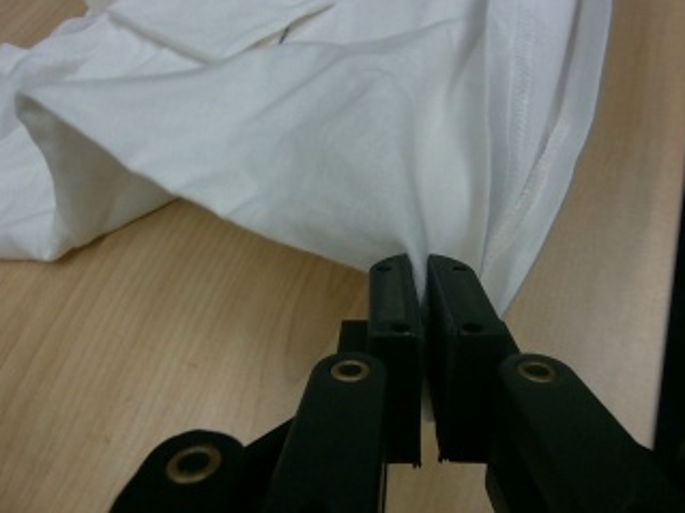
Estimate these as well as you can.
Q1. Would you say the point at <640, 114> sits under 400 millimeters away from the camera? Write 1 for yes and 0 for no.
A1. 1

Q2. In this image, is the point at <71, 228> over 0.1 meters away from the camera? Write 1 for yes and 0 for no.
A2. 1

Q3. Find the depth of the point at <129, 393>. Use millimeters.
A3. about 201 millimeters

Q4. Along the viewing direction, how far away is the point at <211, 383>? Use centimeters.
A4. about 19.5 centimeters

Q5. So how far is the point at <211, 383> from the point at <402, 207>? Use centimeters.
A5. about 11.7 centimeters

